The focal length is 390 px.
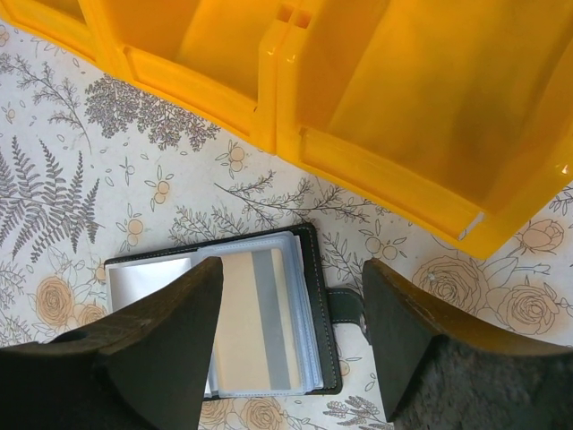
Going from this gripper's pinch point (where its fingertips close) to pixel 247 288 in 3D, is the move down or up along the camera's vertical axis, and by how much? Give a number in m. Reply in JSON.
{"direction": "down", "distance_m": 0.026}

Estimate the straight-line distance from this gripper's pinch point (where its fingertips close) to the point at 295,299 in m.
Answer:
0.09

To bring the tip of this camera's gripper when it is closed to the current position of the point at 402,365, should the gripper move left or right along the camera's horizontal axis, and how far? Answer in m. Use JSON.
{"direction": "right", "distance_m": 0.027}

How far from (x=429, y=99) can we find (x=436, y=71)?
1.7 cm

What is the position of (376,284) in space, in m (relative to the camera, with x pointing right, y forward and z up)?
(0.029, 0.125, -0.023)

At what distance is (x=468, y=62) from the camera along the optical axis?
21.1cm

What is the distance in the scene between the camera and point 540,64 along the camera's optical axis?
200mm

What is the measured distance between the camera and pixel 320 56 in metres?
0.18

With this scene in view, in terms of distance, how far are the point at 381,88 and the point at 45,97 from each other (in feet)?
0.87

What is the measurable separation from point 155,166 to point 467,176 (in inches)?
8.11

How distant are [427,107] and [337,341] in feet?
0.48

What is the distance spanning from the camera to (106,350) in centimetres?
6.3

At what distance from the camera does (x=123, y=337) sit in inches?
2.93

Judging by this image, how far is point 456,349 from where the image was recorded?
65 millimetres

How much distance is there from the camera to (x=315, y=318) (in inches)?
9.17

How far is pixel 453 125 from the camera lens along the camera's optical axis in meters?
0.21

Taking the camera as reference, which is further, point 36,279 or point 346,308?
point 36,279

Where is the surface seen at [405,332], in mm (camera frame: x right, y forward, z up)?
(29, 92, -28)

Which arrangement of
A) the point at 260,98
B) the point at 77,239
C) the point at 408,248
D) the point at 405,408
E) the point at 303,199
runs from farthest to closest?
1. the point at 77,239
2. the point at 303,199
3. the point at 408,248
4. the point at 260,98
5. the point at 405,408

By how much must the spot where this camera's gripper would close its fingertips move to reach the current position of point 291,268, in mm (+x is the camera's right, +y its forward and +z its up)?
(1, 85, -12)

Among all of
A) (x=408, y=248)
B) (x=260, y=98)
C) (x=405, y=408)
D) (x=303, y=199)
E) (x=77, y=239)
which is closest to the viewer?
(x=405, y=408)

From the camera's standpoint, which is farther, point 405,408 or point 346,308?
point 346,308

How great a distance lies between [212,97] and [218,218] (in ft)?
0.27

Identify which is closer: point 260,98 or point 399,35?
point 260,98

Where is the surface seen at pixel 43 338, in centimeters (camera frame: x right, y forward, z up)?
(-19.6, 31.2, -9.9)

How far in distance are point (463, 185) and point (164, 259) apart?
0.627 feet

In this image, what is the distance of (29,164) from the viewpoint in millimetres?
319
